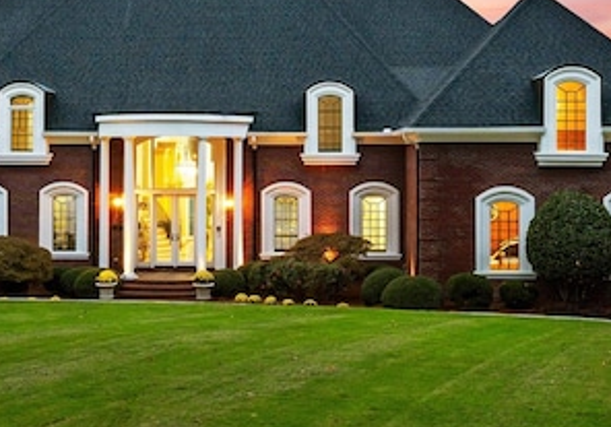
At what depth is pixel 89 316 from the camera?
85.3 ft

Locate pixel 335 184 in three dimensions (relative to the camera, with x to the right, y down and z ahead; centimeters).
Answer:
(92, -90, 3426)

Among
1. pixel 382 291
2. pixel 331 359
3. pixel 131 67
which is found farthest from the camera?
pixel 131 67

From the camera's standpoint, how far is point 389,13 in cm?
3829

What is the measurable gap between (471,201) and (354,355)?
1278cm

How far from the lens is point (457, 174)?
31.6 meters

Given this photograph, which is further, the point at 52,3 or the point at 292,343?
the point at 52,3

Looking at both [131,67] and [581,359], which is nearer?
[581,359]

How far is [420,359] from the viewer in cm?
1947

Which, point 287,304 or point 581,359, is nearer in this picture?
point 581,359

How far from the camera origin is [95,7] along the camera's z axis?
1484 inches

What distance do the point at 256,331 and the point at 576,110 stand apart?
42.4ft

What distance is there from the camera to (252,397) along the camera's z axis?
1579cm

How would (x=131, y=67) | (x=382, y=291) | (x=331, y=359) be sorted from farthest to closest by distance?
(x=131, y=67) → (x=382, y=291) → (x=331, y=359)

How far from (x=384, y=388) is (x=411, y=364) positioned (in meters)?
2.42

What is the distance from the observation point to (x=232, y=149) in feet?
113

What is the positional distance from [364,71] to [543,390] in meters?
20.0

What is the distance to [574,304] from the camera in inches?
1205

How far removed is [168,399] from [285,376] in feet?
8.22

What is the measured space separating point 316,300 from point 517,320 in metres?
6.42

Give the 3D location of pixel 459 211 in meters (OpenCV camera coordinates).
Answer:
(4.35, -0.07, 31.61)

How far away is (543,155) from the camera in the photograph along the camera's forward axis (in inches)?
1231

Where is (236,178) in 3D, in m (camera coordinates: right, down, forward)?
(-2.09, -1.07, 33.57)
